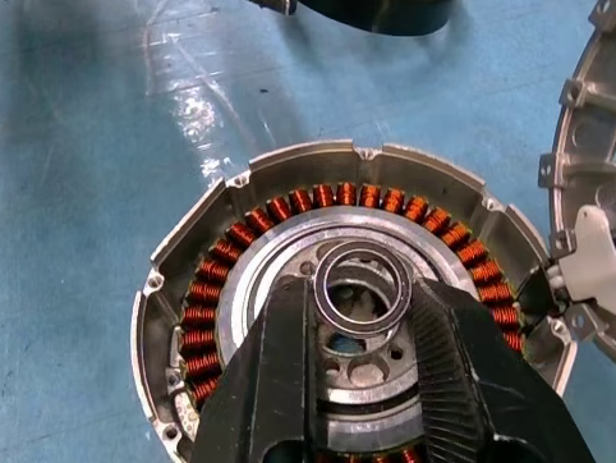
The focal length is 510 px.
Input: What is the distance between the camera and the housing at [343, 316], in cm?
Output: 10.1 centimetres
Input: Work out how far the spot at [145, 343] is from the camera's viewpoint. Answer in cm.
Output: 10.8 centimetres
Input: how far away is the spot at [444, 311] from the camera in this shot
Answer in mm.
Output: 84 millimetres
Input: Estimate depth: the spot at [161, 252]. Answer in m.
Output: 0.116 metres
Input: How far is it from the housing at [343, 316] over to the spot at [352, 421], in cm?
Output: 2.0 centimetres
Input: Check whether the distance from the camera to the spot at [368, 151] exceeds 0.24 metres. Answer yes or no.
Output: No
